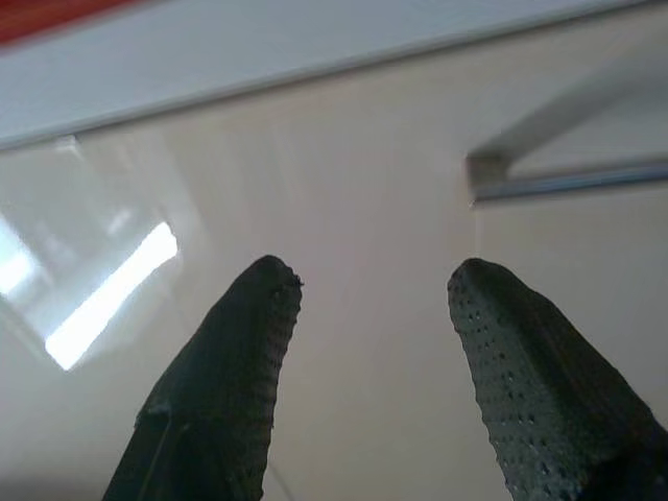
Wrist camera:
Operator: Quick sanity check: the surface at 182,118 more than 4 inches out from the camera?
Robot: Yep
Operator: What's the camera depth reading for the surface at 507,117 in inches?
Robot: Approx. 6.6 inches
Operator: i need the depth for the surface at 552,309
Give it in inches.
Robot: Approx. 2.9 inches
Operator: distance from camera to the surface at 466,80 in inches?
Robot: Approx. 6.3 inches
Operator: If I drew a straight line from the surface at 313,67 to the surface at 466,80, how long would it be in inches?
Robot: Approx. 2.3 inches
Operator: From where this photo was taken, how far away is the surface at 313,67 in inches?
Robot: Approx. 6.2 inches
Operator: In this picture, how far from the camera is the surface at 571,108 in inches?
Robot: Approx. 6.3 inches
